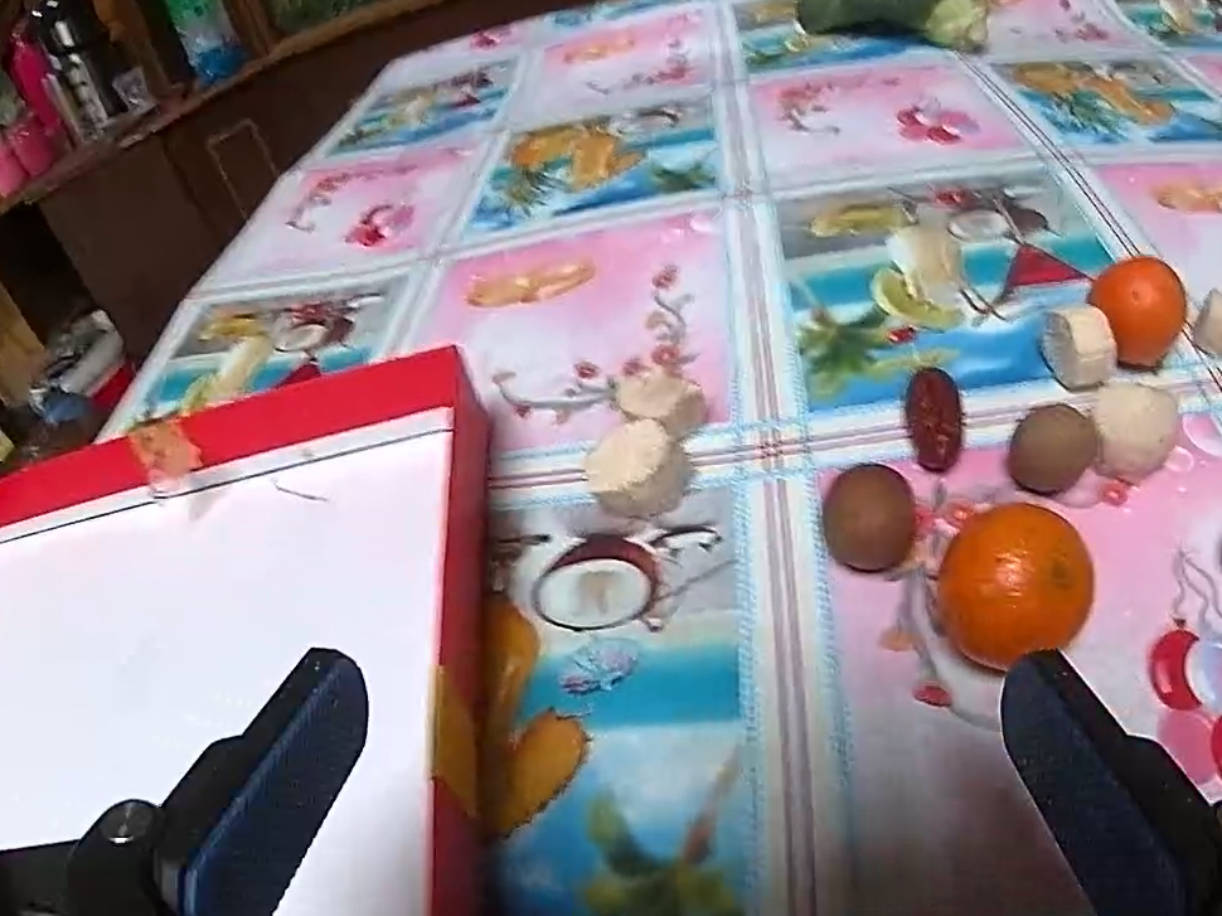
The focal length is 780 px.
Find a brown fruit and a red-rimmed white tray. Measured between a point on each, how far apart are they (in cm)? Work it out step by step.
Brown fruit: at (871, 513), depth ≈ 17.0 cm
Red-rimmed white tray: at (87, 626), depth ≈ 20.0 cm
Difference in the image plane ≈ 24.9 cm
Depth difference = 20.0 - 17.0 = 3.0 cm
Total distance = √(difference in the image plane² + depth difference²) = √(24.9² + 3.0²) = 25.1 cm
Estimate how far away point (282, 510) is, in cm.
22.8
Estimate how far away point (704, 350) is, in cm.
25.4
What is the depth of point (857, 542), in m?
0.17
